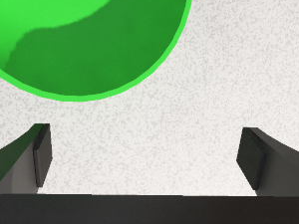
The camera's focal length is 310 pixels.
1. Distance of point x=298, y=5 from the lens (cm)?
21 centimeters
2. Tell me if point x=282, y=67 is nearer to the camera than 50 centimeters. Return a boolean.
true
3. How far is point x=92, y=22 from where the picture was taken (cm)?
16 centimeters
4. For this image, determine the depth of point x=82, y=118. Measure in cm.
18 centimeters
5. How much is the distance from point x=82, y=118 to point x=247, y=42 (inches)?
5 inches
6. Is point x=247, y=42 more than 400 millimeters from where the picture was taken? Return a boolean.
false
